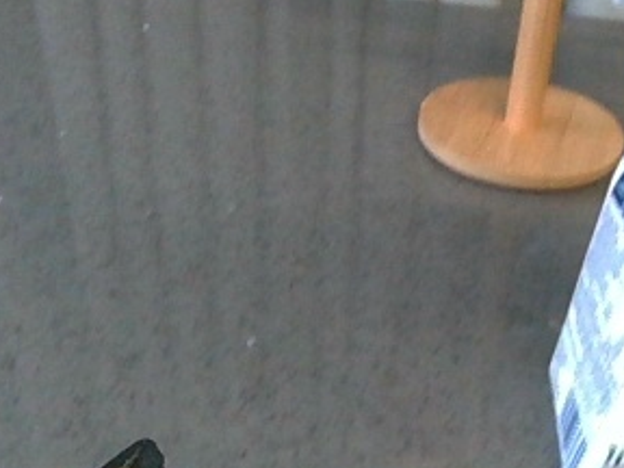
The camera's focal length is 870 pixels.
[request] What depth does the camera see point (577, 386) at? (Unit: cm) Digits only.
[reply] 31.1
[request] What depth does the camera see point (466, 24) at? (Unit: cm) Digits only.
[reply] 68.4
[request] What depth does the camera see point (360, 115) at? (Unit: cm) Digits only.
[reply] 55.1
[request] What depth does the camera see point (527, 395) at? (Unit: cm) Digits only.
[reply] 34.9
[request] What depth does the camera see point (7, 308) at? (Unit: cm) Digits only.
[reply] 39.1
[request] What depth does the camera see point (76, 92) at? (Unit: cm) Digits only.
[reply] 56.3
